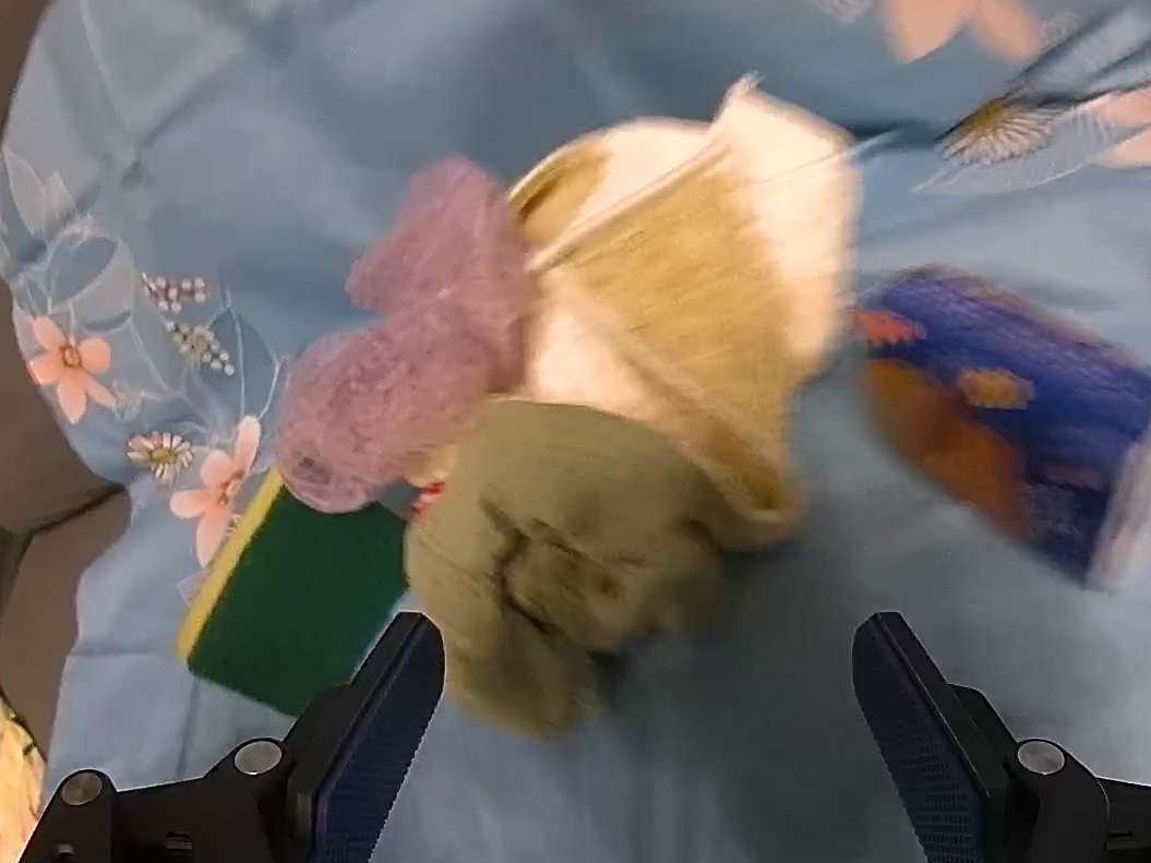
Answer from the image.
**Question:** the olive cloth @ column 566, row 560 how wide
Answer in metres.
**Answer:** 0.065 metres

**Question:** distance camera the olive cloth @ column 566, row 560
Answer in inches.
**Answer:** 6.2 inches

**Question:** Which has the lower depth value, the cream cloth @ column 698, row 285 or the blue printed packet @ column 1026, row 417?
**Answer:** the blue printed packet

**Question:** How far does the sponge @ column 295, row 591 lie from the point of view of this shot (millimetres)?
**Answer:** 208 millimetres

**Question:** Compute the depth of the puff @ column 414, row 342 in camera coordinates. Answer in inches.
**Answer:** 6.9 inches

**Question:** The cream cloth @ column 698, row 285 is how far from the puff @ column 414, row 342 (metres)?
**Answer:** 0.078 metres

